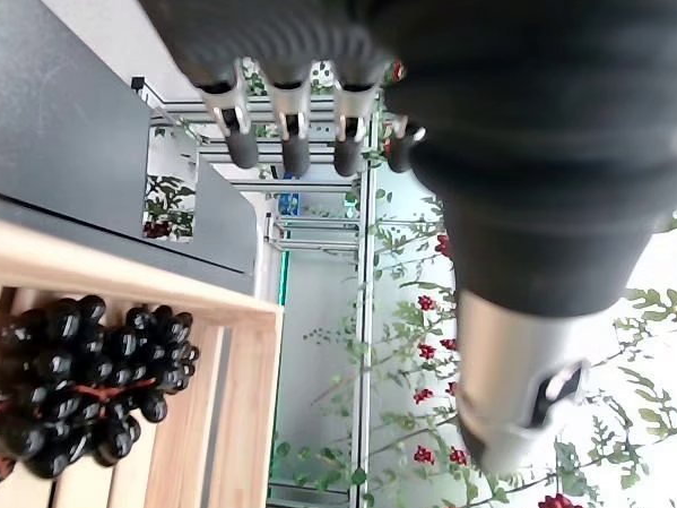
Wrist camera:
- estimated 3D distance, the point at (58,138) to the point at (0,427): 20.2 centimeters
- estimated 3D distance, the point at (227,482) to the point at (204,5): 36.9 centimeters
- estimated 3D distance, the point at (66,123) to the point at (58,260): 23.2 centimeters
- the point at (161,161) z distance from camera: 38.7 centimeters
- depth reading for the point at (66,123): 27.5 centimeters
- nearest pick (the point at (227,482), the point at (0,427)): the point at (0,427)
